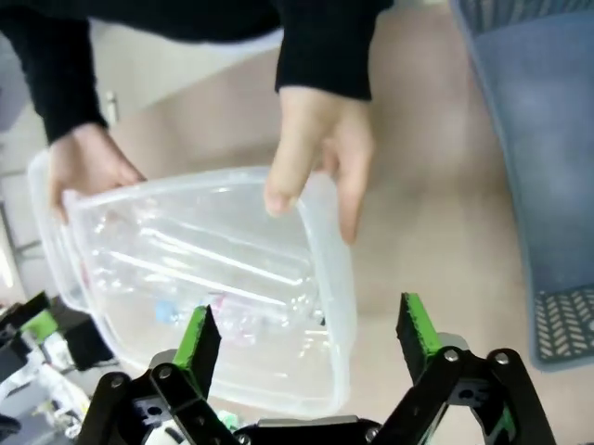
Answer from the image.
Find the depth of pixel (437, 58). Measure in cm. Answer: 28.9cm
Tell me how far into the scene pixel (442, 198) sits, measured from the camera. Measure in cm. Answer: 32.9cm
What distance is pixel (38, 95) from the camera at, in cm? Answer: 29.3cm
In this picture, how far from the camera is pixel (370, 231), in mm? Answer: 376mm
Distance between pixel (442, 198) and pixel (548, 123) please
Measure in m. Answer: 0.142m
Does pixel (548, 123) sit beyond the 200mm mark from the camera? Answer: Yep
